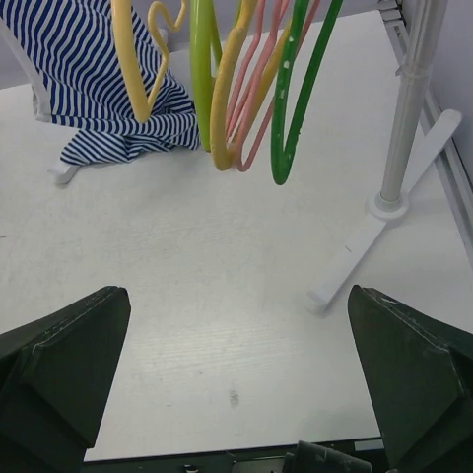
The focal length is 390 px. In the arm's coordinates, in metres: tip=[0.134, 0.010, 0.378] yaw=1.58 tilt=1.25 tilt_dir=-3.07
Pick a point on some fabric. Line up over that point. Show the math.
Fabric: at (60, 39)
Going straight down, the gripper lands at: (285, 359)
Gap right in the picture ≈ -0.235 m
Gap up in the picture ≈ 0.337 m
Picture right, in the arm's axes = (cos(yaw), sin(yaw)) = (cos(1.58), sin(1.58)) = (-0.009, 1.000)
Picture up, in the arm's axes = (-sin(yaw), cos(yaw)) = (-1.000, -0.009)
Move = gap right × picture right + gap up × picture up = -0.235 × (-0.009, 1.000) + 0.337 × (-1.000, -0.009) = (-0.335, -0.238) m
New position = tip + move = (0.134, 0.010) + (-0.335, -0.238) = (-0.201, -0.228) m
Distance to move = √((-0.335)² + (-0.238)²) = 0.411 m
Lined up before the move (within 0.02 m)? 0.411 ≥ 0.02, so no
